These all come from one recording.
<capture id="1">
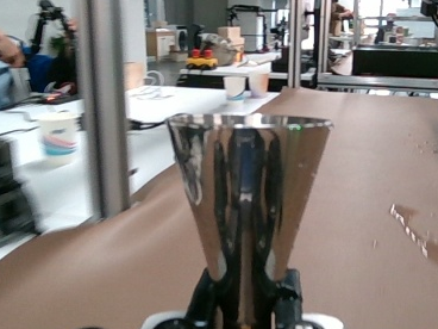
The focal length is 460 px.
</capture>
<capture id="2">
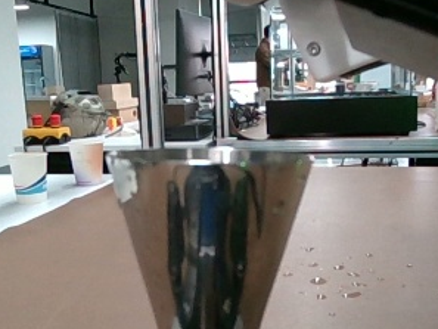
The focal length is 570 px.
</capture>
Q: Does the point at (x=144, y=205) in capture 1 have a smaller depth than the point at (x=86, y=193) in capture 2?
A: Yes.
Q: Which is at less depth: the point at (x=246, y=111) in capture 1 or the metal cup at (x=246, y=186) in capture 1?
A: The metal cup at (x=246, y=186) in capture 1.
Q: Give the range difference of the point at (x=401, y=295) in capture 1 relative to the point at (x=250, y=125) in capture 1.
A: 32.3 cm.
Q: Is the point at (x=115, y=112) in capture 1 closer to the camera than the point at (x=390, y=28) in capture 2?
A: No.
